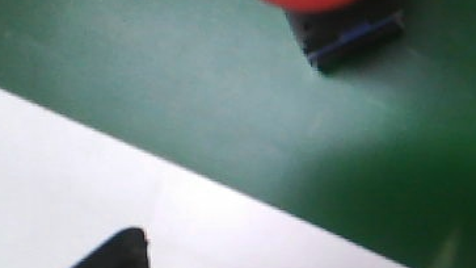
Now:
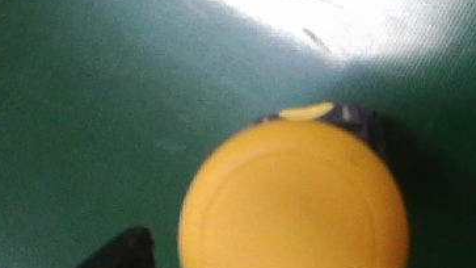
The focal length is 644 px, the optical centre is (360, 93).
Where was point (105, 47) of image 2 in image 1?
out of view
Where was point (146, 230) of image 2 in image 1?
on the gripper
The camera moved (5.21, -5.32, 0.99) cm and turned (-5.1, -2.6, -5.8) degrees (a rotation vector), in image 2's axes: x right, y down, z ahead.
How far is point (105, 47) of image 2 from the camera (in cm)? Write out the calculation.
In image 1: out of view, so can't triangulate
Depth by eye: about 18.3 cm
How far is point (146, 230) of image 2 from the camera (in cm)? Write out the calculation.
In image 1: it moves with the camera, so can't triangulate
Depth by eye: about 11.2 cm
